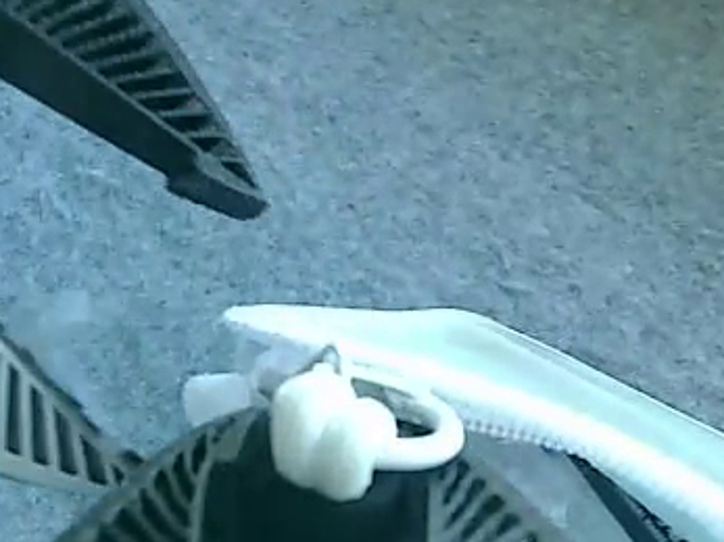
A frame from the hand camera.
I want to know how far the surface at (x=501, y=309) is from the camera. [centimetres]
34.9
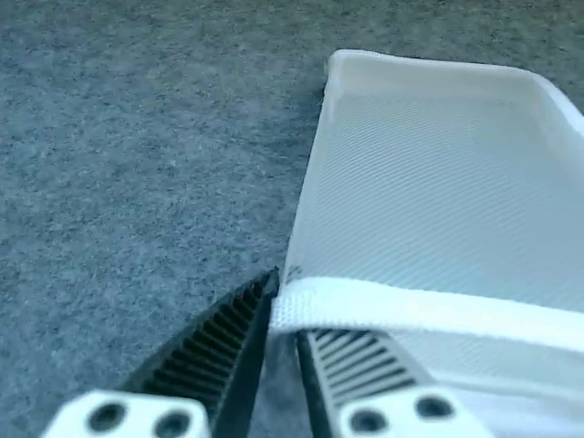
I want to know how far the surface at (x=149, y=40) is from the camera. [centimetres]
31.4
